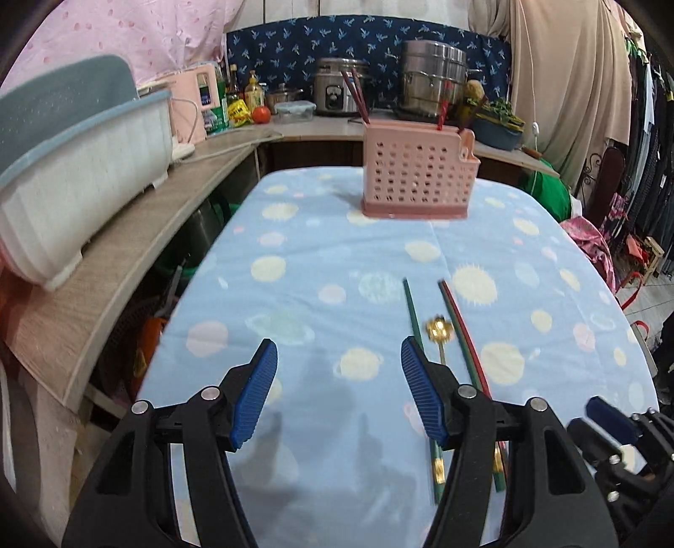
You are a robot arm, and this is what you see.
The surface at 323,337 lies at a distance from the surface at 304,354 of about 2.6 cm.
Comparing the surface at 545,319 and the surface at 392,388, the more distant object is the surface at 545,319.
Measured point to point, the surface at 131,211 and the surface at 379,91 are 123.0 cm apart.
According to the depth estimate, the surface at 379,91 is 105.9 cm from the camera.
